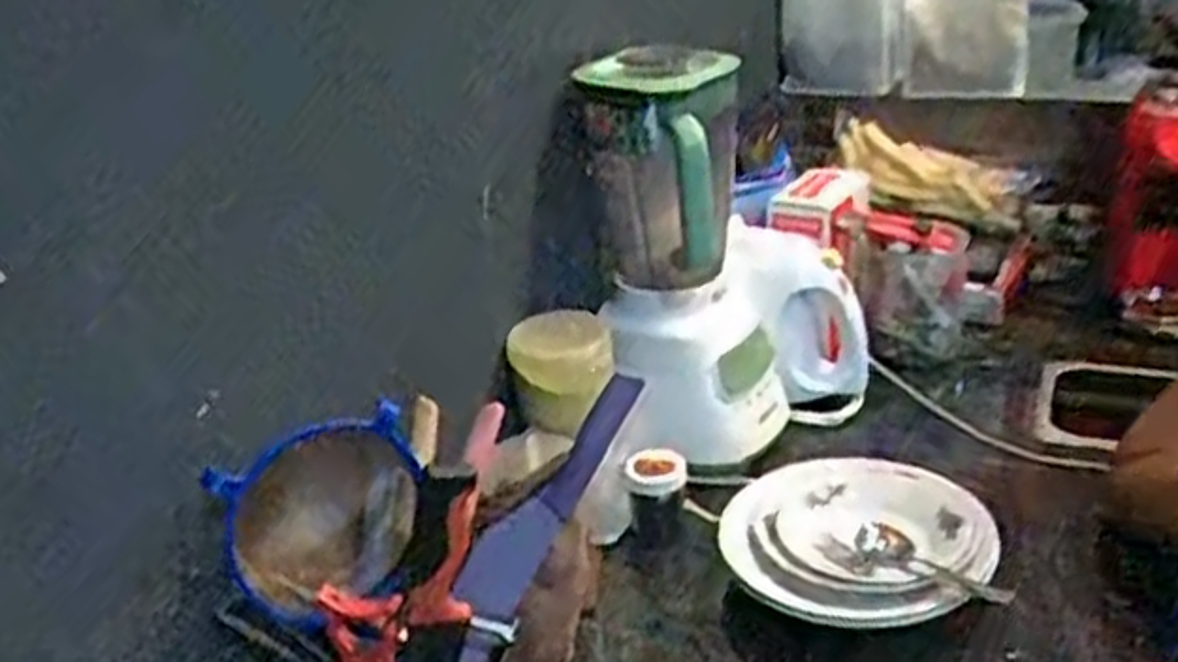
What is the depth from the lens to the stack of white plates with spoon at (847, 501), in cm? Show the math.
Edge pixels: (716, 542), (1000, 542)
True size parallel to the image plane ≈ 23.8 cm
Apparent size = 1000 − 716 = 284 px
Focal length ≈ 1210 px
Depth = focal length × true size ÷ apparent size = 1210 × 23.8 ÷ 284 = 101.4 cm
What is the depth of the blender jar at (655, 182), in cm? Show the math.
Edge pixels: (655, 44), (655, 290)
True size parallel to the image plane ≈ 22.5 cm
Apparent size = 290 − 44 = 246 px
Depth = focal length × true size ÷ apparent size = 1210 × 22.5 ÷ 246 = 110.7 cm
